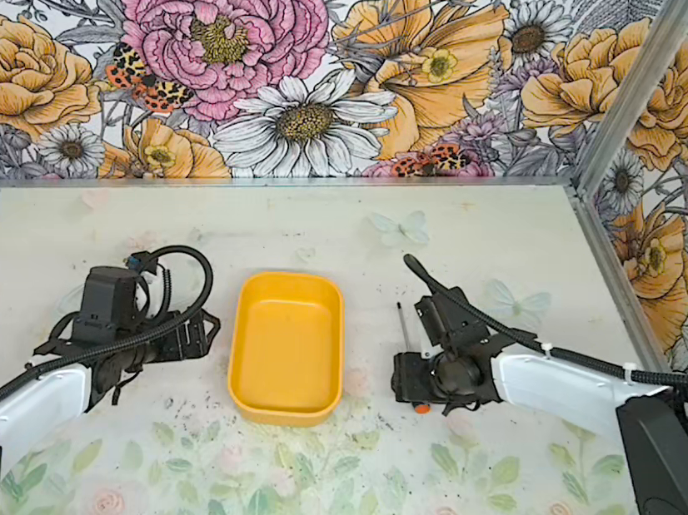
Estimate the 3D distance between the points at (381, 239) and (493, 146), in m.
0.300
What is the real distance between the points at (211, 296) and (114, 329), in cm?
11.5
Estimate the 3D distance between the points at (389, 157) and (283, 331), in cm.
44.1
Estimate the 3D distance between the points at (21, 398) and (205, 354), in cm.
31.2
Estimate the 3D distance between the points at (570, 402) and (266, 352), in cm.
49.2
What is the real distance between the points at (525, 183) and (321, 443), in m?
0.712
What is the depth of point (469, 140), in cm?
121.6
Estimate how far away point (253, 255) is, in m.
1.120
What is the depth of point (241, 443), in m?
0.907
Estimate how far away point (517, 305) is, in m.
1.055
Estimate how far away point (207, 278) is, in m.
0.743
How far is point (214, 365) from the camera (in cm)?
98.5
